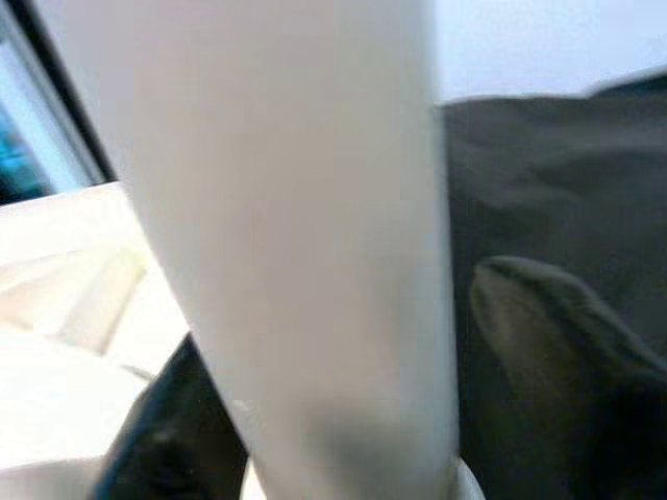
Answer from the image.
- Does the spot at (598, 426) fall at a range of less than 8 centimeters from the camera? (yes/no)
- yes
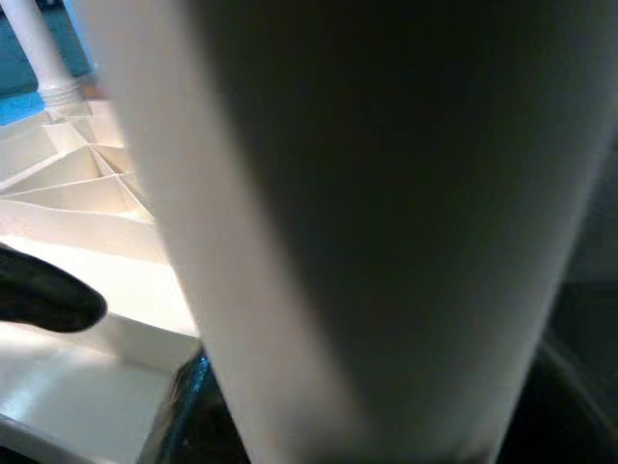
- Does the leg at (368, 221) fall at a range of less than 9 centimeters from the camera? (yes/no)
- yes
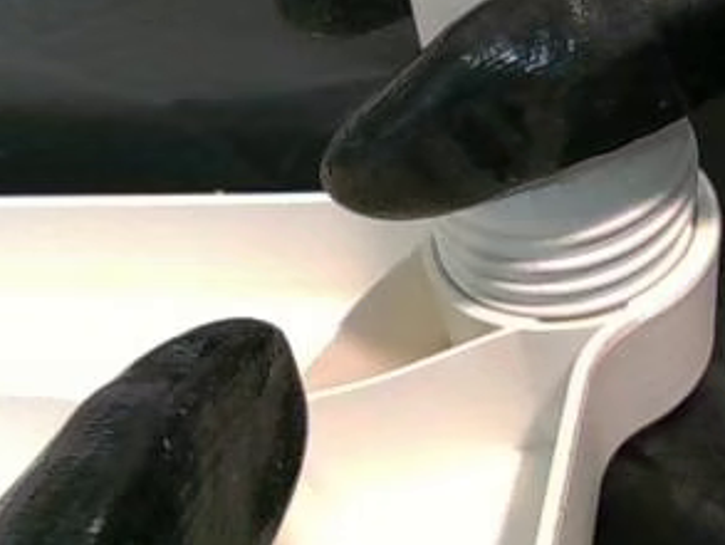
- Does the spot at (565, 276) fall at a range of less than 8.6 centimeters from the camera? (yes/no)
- no
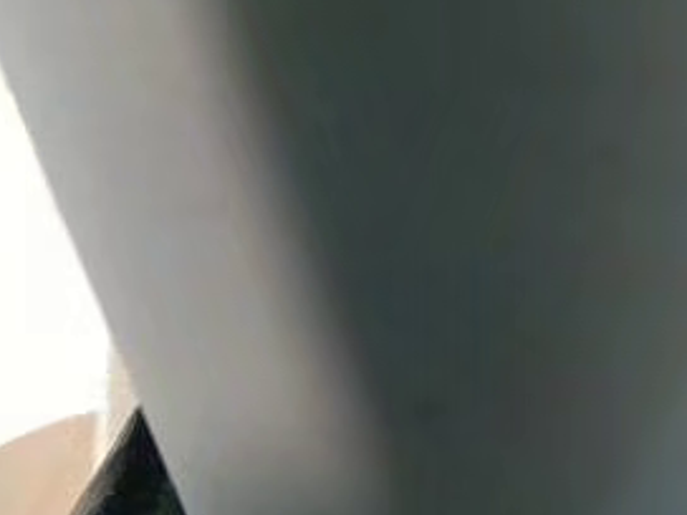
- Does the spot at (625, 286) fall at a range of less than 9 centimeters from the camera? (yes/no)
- yes
